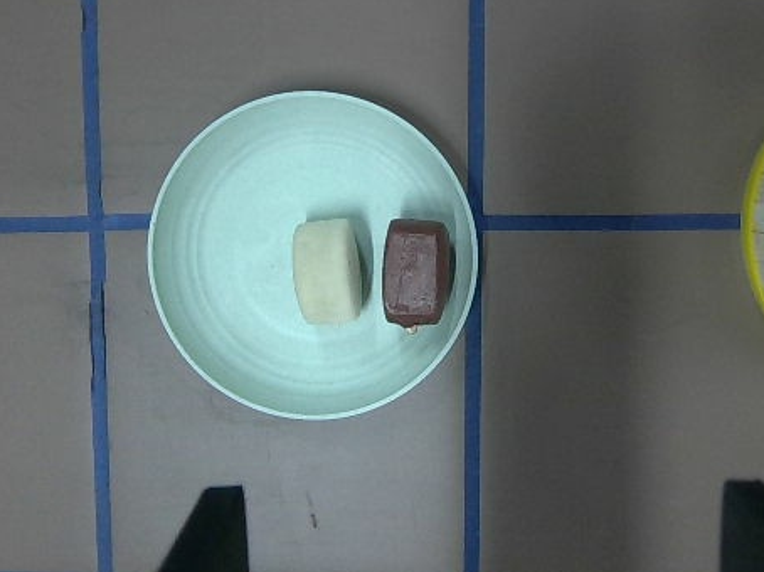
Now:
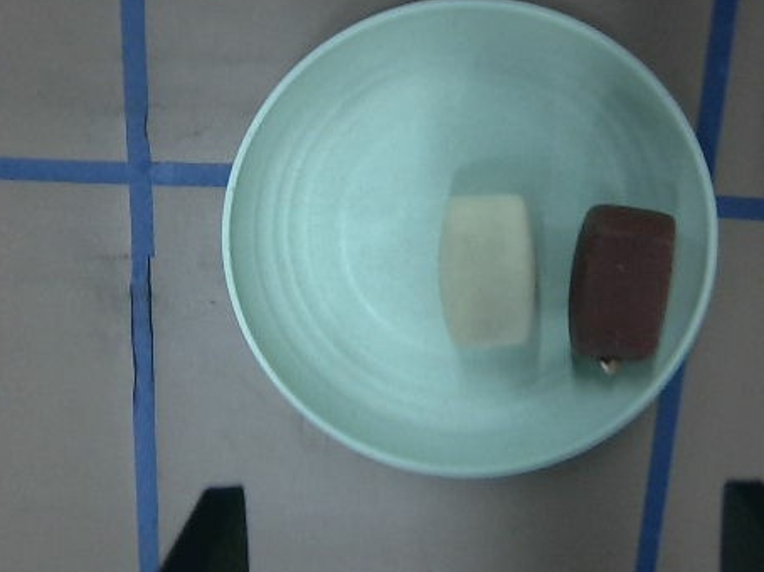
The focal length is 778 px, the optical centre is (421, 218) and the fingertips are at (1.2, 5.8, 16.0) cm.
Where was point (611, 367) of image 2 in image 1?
[414, 332]
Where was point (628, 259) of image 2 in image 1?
[413, 254]
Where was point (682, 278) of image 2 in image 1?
[461, 269]
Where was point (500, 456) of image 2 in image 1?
[352, 405]
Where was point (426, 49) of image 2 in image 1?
[281, 126]
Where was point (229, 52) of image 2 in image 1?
[154, 138]
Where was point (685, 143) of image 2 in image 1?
[450, 176]
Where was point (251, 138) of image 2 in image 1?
[164, 192]
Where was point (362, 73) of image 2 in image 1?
[240, 145]
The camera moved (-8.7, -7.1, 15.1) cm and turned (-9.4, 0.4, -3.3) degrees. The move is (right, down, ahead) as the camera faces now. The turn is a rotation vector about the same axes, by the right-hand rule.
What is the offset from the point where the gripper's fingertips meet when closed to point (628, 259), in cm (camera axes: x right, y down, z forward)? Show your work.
Match in image 1: (413, 254)
Lens distortion: small
Corrected for the turn = (413, 254) rotated by (9.4, -0.4, 3.3) degrees = (409, 125)
Disparity in x = 409 - 628 = -219 px
Pixels from centre = 409 - 421 = -12 px
Depth = (focal length * move right - pixels from centre * move ahead) / disparity = (778 * (-8.7) - (-12) * 15.1) / (-219) = (-6768.6 - (-181.2)) / (-219) = -6587.4 / (-219) = 30.1 cm
Right of the camera = (x - centre x) * depth / focal length = (628 - 421) * 30.1 / 778 = 8.0 cm
Down from the camera = (y - centre y) * depth / focal length = (259 - 218) * 30.1 / 778 = 1.6 cm
Offset = (right, down, depth) - fingertips = (8.0, 1.6, 30.1) - (1.2, 5.8, 16.0) = (6.8, -4.2, 14.1) cm
Between the fingers? no
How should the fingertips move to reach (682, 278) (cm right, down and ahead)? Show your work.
Match in image 1: (461, 269)
Lens distortion: small
Corrected for the turn = (461, 269) rotated by (9.4, -0.4, 3.3) degrees = (456, 143)
Disparity in x = 456 - 682 = -226 px
Pixels from centre = 456 - 421 = 35 px
Depth = (focal length * move right - pixels from centre * move ahead) / disparity = (778 * (-8.7) - 35 * 15.1) / (-226) = (-6768.6 - 528.5) / (-226) = -7297.1 / (-226) = 32.3 cm
Right of the camera = (x - centre x) * depth / focal length = (682 - 421) * 32.3 / 778 = 10.8 cm
Down from the camera = (y - centre y) * depth / focal length = (278 - 218) * 32.3 / 778 = 2.5 cm
Offset = (right, down, depth) - fingertips = (10.8, 2.5, 32.3) - (1.2, 5.8, 16.0) = (9.6, -3.3, 16.3) cm
Between the fingers? no
